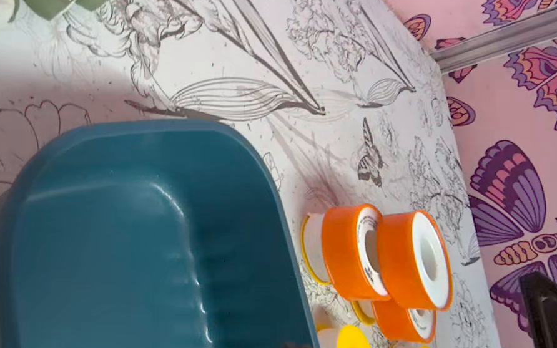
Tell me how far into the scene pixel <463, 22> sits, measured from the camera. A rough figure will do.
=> From where the picture was taken, pixel <463, 22> is about 85 cm away.
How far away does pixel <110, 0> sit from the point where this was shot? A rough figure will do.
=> The distance between the lens and pixel <110, 0> is 25 cm.
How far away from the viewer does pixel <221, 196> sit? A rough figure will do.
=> Pixel <221, 196> sits 26 cm from the camera.
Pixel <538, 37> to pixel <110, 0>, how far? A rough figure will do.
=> The estimated distance from pixel <110, 0> to pixel <538, 37> is 83 cm.
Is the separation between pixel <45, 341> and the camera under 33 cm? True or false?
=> true
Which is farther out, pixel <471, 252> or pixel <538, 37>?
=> Between pixel <538, 37> and pixel <471, 252>, the one that lies farther from the camera is pixel <538, 37>.
